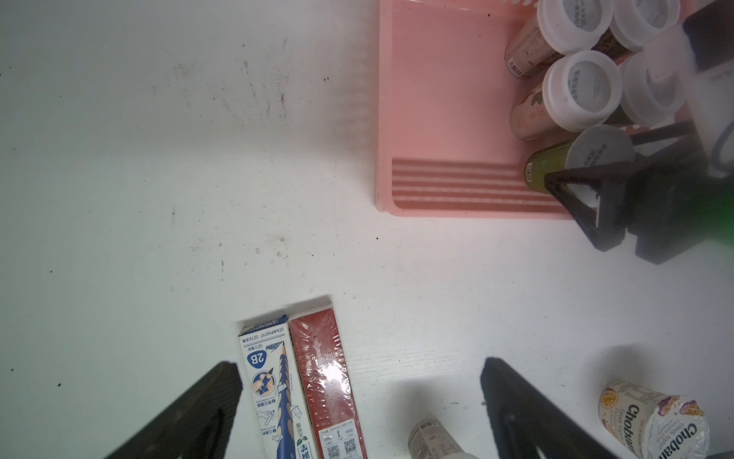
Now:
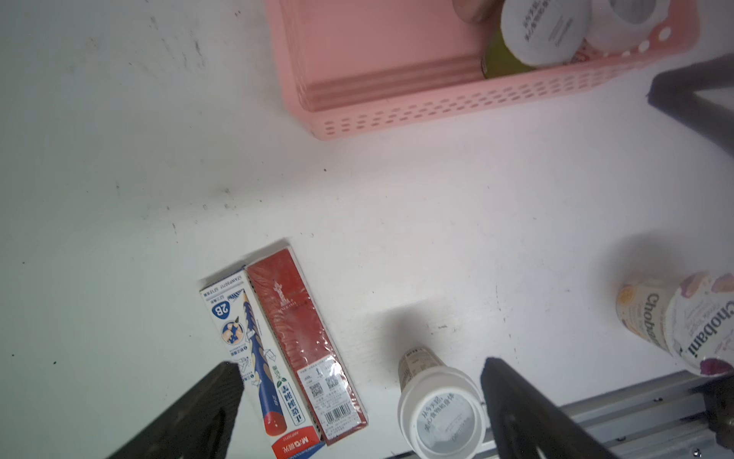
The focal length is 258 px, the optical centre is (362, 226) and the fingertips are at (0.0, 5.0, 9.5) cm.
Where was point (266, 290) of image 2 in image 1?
[305, 346]
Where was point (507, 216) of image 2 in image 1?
[523, 311]
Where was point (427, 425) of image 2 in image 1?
out of view
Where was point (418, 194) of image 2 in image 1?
[453, 277]
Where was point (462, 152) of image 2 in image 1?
[495, 248]
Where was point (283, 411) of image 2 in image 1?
out of view
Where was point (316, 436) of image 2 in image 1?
out of view
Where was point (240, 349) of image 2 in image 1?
[267, 402]
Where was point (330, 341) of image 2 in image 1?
[355, 405]
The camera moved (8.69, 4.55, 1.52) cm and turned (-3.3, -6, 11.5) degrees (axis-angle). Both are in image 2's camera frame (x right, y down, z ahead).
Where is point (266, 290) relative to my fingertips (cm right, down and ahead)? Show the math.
Match in image 1: (305, 346)
Lens distortion: small
With the camera's turn undone = (305, 346) rotated by (3.3, 6, -11.5) degrees = (356, 333)
Parallax in x = 356 − 266 = 90 px
Pixels from centre = 356 − 362 = -6 px
Depth = (focal length × move right − pixels from centre × move ahead) / parallax = (258 × 8.69 − (-6) × 1.52) / 90 = (2242.02 − (-9.12)) / 90 = 2251.14 / 90 = 25.0 cm
Right of the camera ≈ -9.4 cm
Down from the camera ≈ 5.8 cm
Offset = (right, down, depth) − fingertips = (-9.4, 5.8, 25.0) − (0.0, 5.0, 9.5) = (-9.4, 0.8, 15.5) cm
Between the fingers? no
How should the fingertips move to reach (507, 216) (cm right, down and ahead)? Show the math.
Match in image 1: (523, 311)
Lens distortion: small
With the camera's turn undone = (523, 311) rotated by (3.3, 6, -11.5) degrees = (574, 262)
Parallax in x = 574 − 507 = 67 px
Pixels from centre = 574 − 362 = 212 px
Depth = (focal length × move right − pixels from centre × move ahead) / parallax = (258 × 8.69 − 212 × 1.52) / 67 = (2242.02 − 322.24) / 67 = 1919.78 / 67 = 28.7 cm
Right of the camera = (x − centre x) × depth / focal length = (507 − 362) × 28.7 / 258 = 16.1 cm
Down from the camera = (y − centre y) × depth / focal length = (216 − 226) × 28.7 / 258 = -1.1 cm
Offset = (right, down, depth) − fingertips = (16.1, -1.1, 28.7) − (0.0, 5.0, 9.5) = (16.1, -6.1, 19.2) cm
Between the fingers? no
